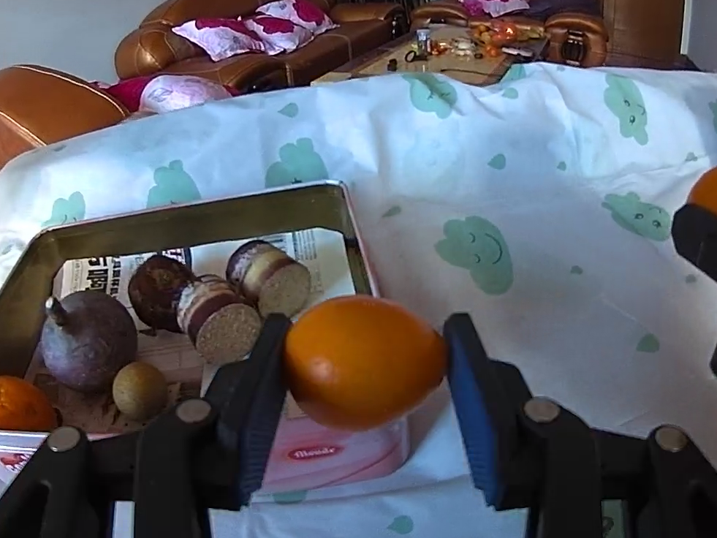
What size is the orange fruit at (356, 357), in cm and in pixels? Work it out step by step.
Real size: about 3.3 cm
Edge pixels: (308, 310), (409, 410)
Size in pixels = sqrt((409 - 308)^2 + (410 - 310)^2) = 142 px
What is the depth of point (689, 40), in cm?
324.6
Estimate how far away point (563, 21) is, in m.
2.839
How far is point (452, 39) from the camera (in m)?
2.033
